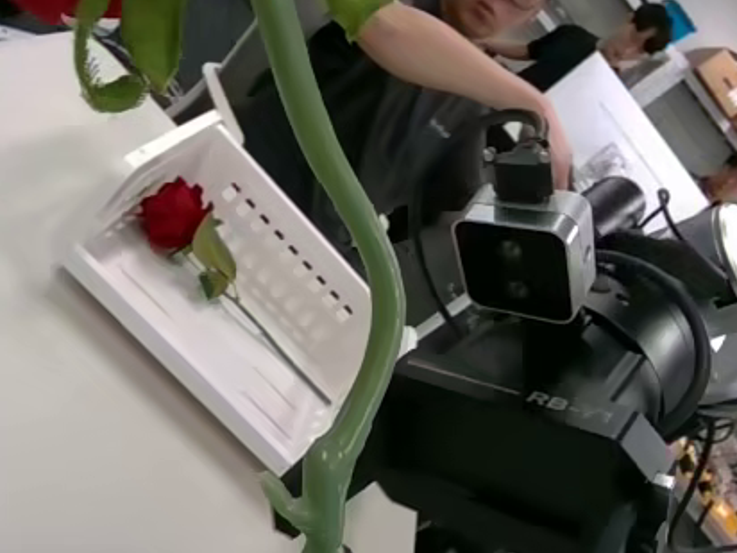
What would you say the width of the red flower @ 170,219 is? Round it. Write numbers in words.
Seven centimetres.
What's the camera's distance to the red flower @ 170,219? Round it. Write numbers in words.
Seventy-two centimetres.
